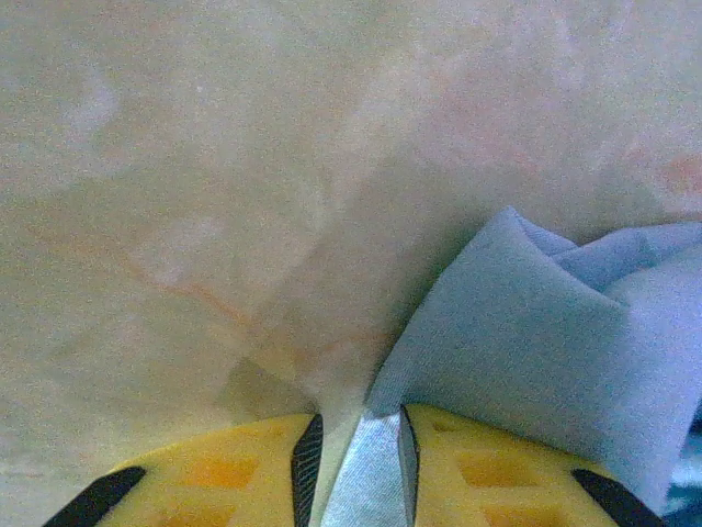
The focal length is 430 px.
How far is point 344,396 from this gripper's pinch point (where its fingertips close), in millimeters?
7

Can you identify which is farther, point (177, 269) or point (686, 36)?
point (686, 36)

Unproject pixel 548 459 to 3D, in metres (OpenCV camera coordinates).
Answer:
(0.031, 0.031, 0.066)

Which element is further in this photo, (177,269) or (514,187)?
(514,187)

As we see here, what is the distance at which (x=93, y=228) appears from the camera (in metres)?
0.05

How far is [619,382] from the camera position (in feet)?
0.24

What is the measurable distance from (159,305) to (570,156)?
0.09 metres

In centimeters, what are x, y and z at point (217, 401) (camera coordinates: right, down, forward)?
(-2.2, 2.3, 7.2)

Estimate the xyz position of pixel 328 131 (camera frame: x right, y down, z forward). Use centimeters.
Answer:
(-0.3, -1.9, 6.1)

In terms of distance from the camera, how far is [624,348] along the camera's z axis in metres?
0.07

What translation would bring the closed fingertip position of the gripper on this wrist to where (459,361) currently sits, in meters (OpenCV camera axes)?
(0.020, -0.010, -0.010)

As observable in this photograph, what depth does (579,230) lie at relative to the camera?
108 mm

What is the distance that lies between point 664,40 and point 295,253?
0.09m

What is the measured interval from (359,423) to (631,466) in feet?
0.17

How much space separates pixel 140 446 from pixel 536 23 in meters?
0.10

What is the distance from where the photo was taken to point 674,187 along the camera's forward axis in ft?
0.41

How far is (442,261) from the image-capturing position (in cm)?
8.7

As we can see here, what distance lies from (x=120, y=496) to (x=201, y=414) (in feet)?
0.06

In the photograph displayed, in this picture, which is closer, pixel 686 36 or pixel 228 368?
pixel 228 368

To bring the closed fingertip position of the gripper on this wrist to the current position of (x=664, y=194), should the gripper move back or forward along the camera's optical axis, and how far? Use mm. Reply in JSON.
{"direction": "forward", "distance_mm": 28}

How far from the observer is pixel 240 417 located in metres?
0.08

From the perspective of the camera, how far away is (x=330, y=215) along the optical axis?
6.7cm

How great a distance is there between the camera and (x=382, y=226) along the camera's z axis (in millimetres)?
74

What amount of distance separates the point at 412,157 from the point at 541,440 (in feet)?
0.19

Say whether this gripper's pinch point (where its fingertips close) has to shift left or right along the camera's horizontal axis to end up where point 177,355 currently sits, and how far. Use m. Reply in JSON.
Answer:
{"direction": "left", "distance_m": 0.027}
